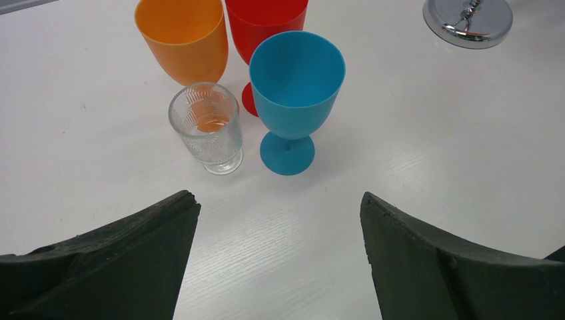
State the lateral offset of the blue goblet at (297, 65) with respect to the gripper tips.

Roughly 0.014 meters right.

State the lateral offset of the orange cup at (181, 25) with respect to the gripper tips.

Roughly 0.110 meters left.

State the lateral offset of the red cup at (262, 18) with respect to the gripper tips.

Roughly 0.024 meters left.

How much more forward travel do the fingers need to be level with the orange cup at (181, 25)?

The orange cup at (181, 25) is 0.224 meters ahead.

